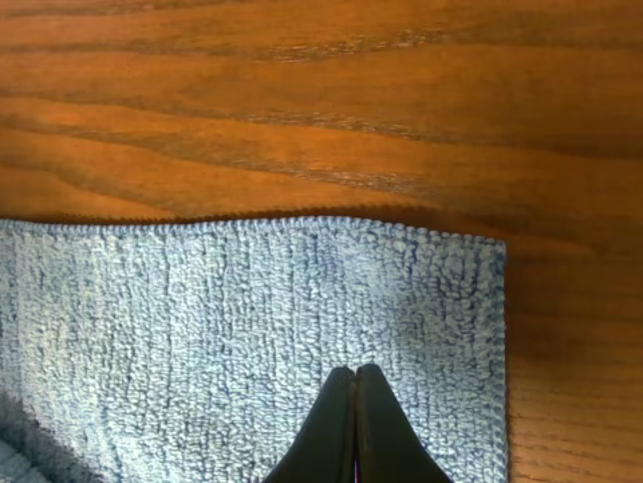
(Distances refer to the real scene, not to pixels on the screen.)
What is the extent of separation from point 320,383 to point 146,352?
59mm

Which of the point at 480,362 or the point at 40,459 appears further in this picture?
the point at 40,459

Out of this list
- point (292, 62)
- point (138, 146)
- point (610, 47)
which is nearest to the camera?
point (610, 47)

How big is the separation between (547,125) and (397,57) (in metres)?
0.042

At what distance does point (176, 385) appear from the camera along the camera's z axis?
139 mm

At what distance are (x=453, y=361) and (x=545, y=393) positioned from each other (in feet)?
0.077

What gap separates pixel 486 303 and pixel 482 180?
0.031 meters

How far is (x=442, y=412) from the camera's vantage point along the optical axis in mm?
111

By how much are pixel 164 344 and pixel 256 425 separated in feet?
0.127

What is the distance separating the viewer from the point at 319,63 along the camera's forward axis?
120mm

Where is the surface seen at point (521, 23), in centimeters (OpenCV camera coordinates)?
(4.8, -5.3, 10.1)

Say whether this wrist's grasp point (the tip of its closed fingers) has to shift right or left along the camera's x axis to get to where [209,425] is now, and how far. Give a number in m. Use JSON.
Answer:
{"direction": "left", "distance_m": 0.040}

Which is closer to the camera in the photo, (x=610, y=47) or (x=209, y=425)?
(x=610, y=47)

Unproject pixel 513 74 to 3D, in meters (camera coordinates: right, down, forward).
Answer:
(0.047, -0.041, 0.103)

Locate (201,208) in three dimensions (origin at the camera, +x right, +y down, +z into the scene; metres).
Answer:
(-0.037, -0.010, 0.136)

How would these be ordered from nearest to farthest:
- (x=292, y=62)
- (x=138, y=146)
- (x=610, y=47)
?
1. (x=610, y=47)
2. (x=292, y=62)
3. (x=138, y=146)

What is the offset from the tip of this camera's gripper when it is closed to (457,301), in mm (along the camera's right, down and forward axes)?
(28, -19, 13)

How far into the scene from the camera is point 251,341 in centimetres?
12.8

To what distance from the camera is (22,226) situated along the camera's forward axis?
0.529ft

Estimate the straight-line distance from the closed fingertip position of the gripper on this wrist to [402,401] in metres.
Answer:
0.026

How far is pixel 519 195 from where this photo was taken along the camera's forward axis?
104 mm

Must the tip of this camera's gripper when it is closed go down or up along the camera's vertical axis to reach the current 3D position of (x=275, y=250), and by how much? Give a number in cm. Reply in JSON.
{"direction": "up", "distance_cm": 3.2}

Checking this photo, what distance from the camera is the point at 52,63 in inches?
6.07

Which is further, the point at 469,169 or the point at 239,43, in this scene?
the point at 239,43

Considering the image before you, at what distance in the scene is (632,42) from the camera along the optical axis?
0.306 ft

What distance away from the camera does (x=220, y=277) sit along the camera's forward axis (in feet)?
0.431
